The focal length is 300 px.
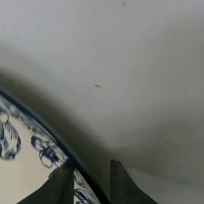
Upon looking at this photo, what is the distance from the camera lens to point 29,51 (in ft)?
0.466

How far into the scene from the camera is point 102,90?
133 millimetres

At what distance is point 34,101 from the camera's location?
0.155 meters

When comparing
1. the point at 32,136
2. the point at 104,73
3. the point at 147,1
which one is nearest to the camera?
the point at 147,1

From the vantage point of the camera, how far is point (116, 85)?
0.128m

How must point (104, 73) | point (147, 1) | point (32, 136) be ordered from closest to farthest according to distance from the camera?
point (147, 1) < point (104, 73) < point (32, 136)

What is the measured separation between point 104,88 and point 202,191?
64 millimetres

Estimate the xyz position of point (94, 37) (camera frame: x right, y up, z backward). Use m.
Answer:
(-0.003, 0.026, -0.124)

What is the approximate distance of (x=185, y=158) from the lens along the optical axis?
0.128 meters

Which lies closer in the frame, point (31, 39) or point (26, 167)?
point (31, 39)

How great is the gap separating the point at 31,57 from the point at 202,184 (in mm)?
97

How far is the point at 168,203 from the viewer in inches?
5.64

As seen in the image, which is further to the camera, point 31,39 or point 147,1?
point 31,39

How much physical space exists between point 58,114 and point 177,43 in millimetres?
69

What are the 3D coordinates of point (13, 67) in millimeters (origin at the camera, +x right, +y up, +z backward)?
(-44, 17, -151)

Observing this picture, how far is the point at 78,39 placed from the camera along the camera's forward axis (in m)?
0.127

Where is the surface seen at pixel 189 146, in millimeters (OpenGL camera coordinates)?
(37, -19, -125)

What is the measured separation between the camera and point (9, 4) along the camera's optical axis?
0.446ft

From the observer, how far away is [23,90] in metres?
0.155

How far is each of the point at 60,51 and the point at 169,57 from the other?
4.8cm

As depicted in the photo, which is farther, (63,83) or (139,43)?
(63,83)
